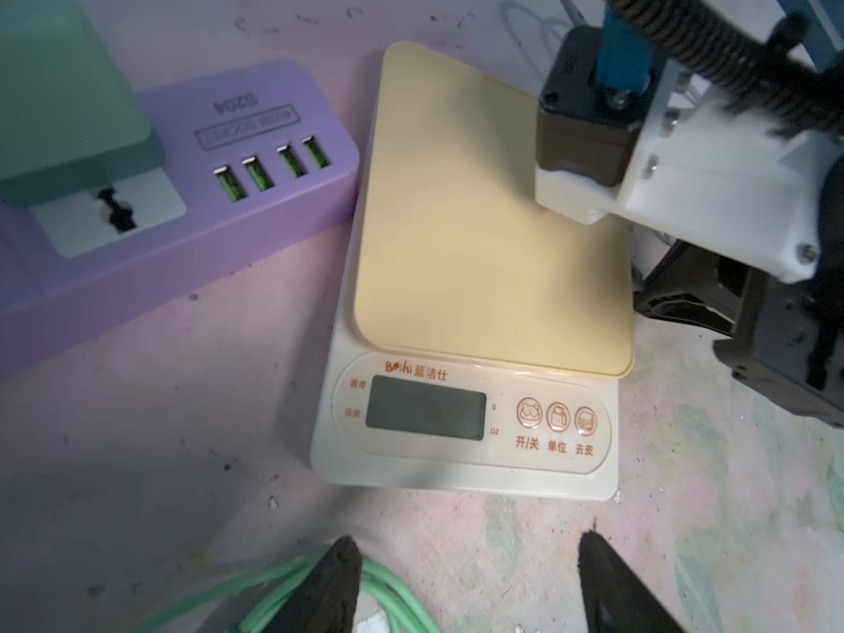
The electronic scale and the green block: which one is nearer to the camera?
The green block.
How far does the camera sit from the blank grey display?
About 13.5 cm.
Length of the blank grey display?
About 4.5 cm.
How far away from the viewer does the purple power strip sit?
About 11.4 cm.
